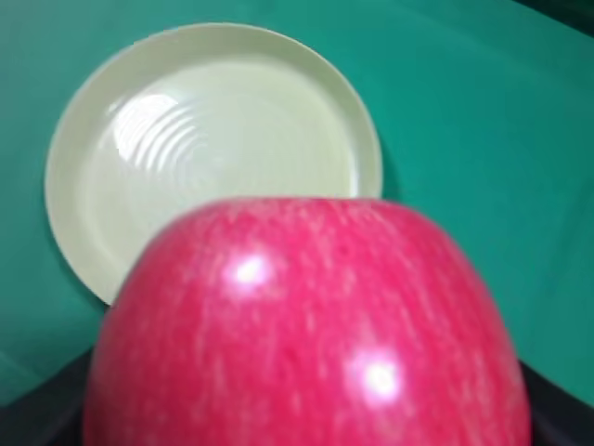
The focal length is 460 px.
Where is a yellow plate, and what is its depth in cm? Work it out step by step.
Location: (213, 140)
Edge pixels: (44, 203), (349, 83)
Size in pixels = √((349 − 44)² + (203 − 83)²) = 328 px
True size ≈ 18.5 cm
Distance = focal length × true size ÷ size in pixels = 460 × 18.5 ÷ 328 = 25.9 cm
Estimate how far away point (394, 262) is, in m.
0.071
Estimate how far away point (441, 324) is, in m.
0.066
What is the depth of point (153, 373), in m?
0.063
